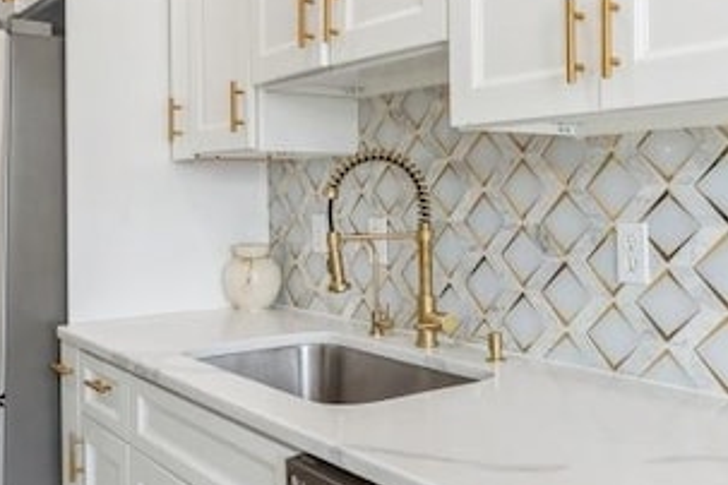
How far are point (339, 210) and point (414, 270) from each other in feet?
1.33

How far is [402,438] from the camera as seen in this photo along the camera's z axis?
1.22 metres

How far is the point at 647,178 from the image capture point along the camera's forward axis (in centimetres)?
149

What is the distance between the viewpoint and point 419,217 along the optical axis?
2.02m

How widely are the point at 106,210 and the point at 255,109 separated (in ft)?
2.00

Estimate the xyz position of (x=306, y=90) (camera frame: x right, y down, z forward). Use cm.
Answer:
(-14, -39, 217)

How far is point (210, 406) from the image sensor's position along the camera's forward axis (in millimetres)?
1589

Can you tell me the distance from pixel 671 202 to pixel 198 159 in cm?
153

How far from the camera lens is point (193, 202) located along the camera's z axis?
104 inches

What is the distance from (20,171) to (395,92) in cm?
100

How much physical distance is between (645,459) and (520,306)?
0.71 m

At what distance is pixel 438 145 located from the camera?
201 cm

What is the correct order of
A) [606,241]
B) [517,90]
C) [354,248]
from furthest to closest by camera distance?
1. [354,248]
2. [606,241]
3. [517,90]

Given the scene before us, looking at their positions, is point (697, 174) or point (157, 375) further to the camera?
point (157, 375)

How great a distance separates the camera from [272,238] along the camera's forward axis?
2.77m

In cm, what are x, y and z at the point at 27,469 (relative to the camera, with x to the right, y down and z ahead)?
(-88, 60, 238)

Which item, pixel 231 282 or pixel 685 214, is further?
pixel 231 282

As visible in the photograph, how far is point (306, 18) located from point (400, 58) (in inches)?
12.3

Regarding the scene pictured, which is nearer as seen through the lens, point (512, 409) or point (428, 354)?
point (512, 409)

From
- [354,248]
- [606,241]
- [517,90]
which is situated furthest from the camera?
[354,248]

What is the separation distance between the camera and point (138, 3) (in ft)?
8.28

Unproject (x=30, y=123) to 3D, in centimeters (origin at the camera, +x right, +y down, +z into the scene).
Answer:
(-87, -32, 234)

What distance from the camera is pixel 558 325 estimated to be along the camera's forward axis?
1.69m
